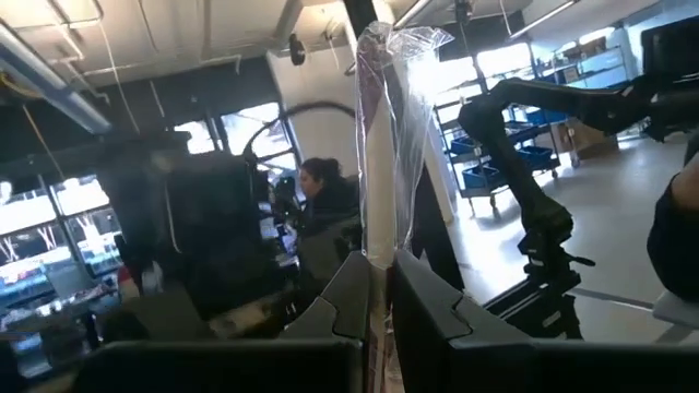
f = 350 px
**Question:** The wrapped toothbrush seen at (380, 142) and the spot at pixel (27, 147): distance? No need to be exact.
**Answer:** 473 centimetres

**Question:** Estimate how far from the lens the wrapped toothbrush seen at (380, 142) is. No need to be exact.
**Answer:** 10 centimetres

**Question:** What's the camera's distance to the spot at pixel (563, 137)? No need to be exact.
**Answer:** 487 centimetres

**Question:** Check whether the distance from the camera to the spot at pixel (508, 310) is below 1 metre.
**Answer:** yes

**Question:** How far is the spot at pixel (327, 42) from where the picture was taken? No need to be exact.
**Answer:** 455 centimetres

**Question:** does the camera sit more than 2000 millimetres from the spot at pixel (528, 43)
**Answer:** yes

